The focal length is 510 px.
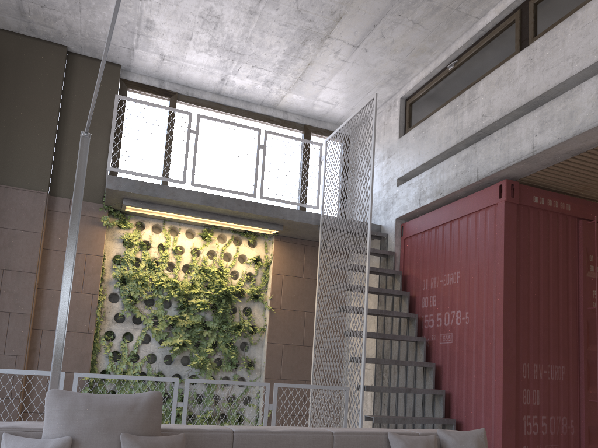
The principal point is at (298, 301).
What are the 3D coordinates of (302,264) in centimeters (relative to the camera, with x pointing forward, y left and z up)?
(762, -5, 54)

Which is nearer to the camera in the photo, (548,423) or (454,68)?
(548,423)

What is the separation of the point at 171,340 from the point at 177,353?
0.66ft

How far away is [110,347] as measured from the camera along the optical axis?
6.68 meters

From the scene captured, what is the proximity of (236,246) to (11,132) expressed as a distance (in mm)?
3137

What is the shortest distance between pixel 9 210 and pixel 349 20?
4.59 m

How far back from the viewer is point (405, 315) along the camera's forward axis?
6143 millimetres

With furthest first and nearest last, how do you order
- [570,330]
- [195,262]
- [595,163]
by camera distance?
[195,262] > [570,330] > [595,163]

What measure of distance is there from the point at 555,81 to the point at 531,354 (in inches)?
101

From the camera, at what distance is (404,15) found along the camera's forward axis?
569cm

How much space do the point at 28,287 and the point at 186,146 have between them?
2566mm

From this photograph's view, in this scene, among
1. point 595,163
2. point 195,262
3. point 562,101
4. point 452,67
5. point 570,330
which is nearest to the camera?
point 562,101

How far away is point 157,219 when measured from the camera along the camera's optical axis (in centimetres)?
708

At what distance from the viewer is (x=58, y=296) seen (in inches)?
252

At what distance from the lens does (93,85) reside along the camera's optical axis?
269 inches

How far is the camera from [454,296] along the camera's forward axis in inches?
227

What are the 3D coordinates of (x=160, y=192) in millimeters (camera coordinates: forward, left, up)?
(6136, 1655, 1306)

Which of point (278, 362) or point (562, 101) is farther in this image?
point (278, 362)

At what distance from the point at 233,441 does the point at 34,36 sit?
20.5 feet

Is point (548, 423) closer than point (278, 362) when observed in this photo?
Yes

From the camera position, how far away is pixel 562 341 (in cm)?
530

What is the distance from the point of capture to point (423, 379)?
5.93 metres

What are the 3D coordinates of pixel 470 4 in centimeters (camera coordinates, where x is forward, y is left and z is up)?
(547, -184, 316)
